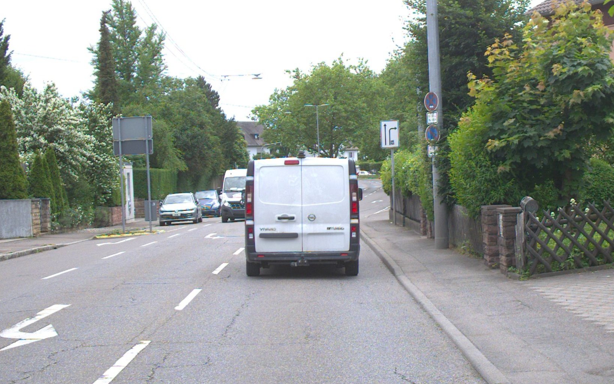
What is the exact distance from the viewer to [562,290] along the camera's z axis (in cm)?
1617

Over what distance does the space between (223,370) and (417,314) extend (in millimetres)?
4748

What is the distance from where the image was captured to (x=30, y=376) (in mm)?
10357

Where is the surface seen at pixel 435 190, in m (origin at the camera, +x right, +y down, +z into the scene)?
(3.01, -0.03, 30.12)

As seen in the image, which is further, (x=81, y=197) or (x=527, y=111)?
(x=81, y=197)

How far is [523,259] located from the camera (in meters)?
18.4

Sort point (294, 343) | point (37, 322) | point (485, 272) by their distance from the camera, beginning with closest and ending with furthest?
point (294, 343) < point (37, 322) < point (485, 272)

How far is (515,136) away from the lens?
830 inches

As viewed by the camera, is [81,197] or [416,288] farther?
[81,197]

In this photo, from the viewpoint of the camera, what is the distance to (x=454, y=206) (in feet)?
85.2

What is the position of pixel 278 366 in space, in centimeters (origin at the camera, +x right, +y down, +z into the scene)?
(-24, 146, 1085)

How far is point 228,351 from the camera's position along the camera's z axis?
38.5ft

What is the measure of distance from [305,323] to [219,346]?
2144mm

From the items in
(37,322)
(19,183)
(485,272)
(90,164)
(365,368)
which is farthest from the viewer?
(90,164)

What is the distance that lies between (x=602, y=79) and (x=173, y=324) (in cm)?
920

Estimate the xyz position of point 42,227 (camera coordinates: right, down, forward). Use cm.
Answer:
(-864, 114, 4199)

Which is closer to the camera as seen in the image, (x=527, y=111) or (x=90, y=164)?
(x=527, y=111)

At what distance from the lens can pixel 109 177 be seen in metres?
53.8

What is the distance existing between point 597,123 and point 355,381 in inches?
462

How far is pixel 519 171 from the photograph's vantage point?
2084 cm

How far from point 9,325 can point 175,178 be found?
63.7 meters

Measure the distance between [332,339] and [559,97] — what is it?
10.3m

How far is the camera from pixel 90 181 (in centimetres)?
4995
